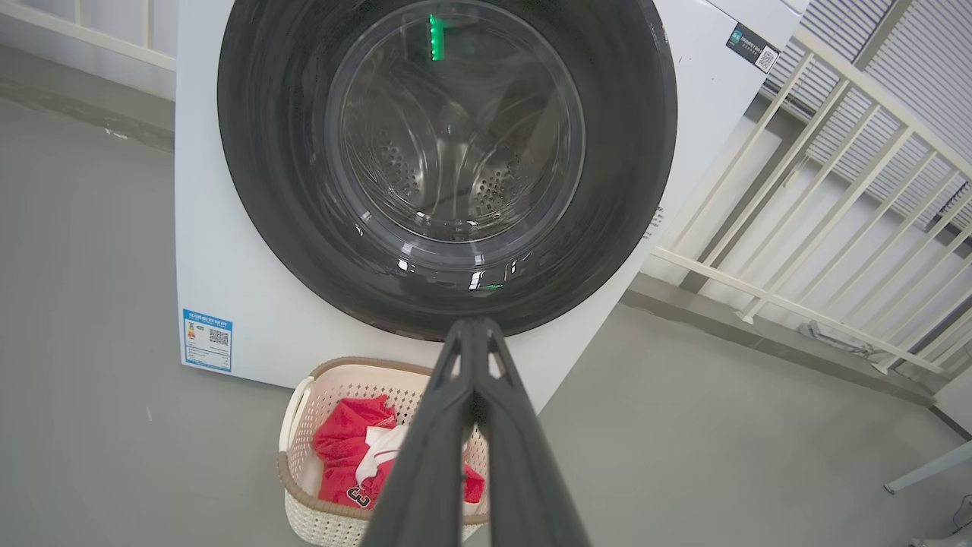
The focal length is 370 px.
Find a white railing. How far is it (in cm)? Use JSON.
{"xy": [768, 295], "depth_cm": 176.4}
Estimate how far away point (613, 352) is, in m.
1.21
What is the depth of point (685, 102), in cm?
42.2
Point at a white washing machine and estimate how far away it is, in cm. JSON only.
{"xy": [440, 149], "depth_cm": 46.6}
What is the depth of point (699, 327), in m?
1.70
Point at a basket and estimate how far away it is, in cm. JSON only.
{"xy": [329, 525], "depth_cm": 40.7}
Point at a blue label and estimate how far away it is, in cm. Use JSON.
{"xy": [207, 331], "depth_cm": 54.3}
